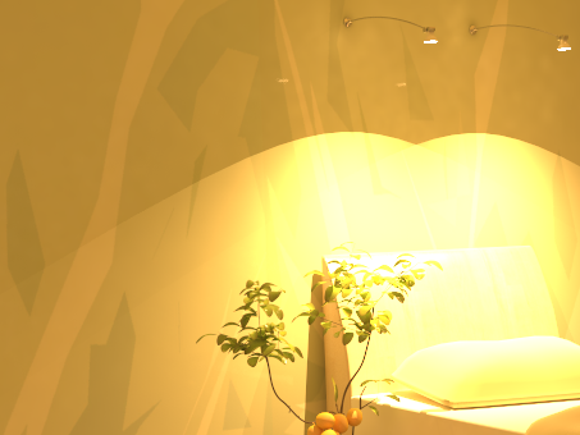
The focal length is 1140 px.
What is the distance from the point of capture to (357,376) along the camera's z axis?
4172 millimetres

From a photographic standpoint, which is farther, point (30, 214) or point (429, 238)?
point (429, 238)

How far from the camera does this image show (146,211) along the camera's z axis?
3.98 metres

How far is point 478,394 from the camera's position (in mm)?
3823

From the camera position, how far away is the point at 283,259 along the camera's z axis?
426 cm

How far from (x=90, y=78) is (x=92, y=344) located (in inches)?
36.1

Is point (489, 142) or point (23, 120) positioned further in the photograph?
point (489, 142)

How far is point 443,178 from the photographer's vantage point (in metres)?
4.66

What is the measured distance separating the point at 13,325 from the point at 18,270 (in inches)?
7.2

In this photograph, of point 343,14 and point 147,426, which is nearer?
point 147,426

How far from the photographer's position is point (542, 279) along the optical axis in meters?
4.74

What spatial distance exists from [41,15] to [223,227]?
100 cm

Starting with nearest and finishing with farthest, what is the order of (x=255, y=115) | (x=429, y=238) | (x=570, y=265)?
1. (x=255, y=115)
2. (x=429, y=238)
3. (x=570, y=265)

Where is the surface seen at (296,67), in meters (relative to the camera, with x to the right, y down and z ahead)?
(0.02, -0.57, 4.31)

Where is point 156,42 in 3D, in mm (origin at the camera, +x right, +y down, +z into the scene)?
(-475, -623, 4014)

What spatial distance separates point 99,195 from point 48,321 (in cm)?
47

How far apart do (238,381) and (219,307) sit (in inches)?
11.1

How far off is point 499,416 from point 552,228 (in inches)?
58.7

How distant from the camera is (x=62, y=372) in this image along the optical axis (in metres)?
3.80

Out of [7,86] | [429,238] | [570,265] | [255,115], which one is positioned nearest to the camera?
[7,86]

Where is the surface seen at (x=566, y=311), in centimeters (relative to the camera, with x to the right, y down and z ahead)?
(118, 40, 497)

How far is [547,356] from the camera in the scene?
4.03m

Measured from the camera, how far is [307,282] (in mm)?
4313
